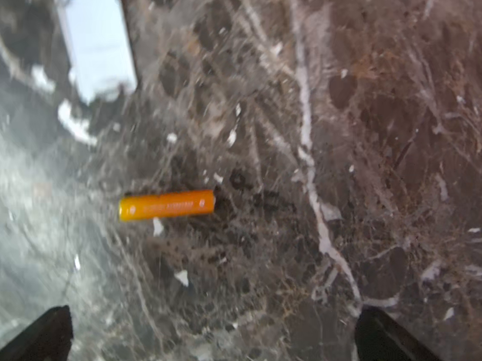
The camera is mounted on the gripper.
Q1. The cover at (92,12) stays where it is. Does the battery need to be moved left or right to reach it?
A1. left

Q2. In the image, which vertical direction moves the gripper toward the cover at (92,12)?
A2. up

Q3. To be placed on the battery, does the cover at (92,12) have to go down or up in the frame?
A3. down

